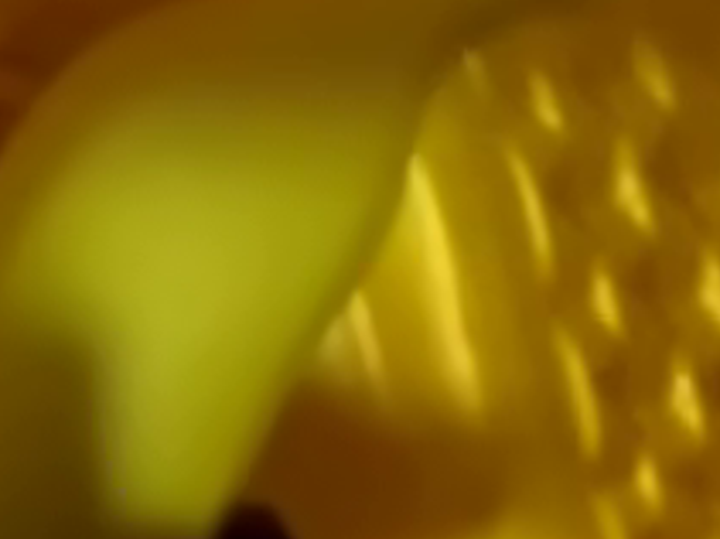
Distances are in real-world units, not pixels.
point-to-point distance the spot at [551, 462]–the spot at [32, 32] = 0.101 meters
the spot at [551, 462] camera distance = 0.204 meters
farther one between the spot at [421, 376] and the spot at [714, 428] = The spot at [421, 376]
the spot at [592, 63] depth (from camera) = 0.168 meters
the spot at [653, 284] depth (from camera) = 0.176 meters
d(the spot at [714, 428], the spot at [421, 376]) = 0.049 meters
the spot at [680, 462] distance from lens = 0.183 meters
